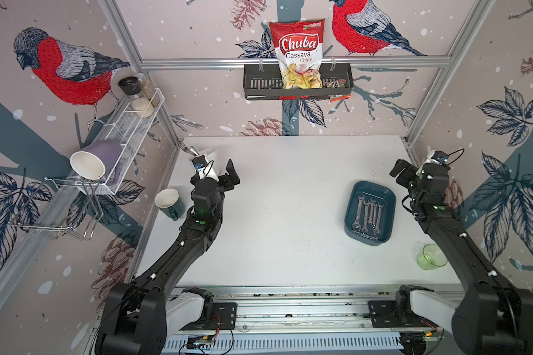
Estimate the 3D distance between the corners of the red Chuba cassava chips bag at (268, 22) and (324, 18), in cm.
18.3
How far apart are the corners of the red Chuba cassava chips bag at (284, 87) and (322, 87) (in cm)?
14.1
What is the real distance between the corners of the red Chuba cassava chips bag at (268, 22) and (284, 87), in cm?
21.4
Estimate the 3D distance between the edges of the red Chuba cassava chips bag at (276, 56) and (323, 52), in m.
0.160
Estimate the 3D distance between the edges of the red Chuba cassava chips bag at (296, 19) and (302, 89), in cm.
22.2
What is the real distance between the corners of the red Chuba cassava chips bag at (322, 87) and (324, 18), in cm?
21.9
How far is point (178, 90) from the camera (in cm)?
107.7
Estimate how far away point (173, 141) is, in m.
1.251
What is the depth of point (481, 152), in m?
0.830
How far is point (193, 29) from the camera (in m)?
0.882
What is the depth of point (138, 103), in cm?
85.1
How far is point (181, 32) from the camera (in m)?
0.902
